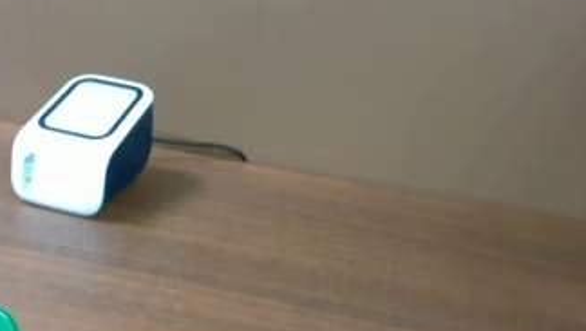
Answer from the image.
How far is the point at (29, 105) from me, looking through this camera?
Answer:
66.1 cm
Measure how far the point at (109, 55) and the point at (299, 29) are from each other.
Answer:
20.5 cm
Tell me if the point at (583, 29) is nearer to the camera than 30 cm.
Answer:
no
